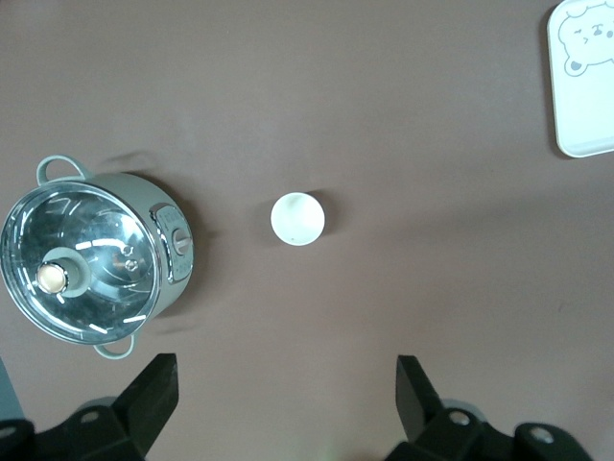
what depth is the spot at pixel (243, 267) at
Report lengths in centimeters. 64.5 cm
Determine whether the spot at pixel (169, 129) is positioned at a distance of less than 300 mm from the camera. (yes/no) no
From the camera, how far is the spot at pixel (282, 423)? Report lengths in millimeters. 704 mm
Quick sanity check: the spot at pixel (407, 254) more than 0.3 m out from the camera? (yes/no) yes
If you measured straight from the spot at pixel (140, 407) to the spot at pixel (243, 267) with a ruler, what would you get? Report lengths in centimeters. 52.9 cm
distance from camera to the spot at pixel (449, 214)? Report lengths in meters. 0.597 m
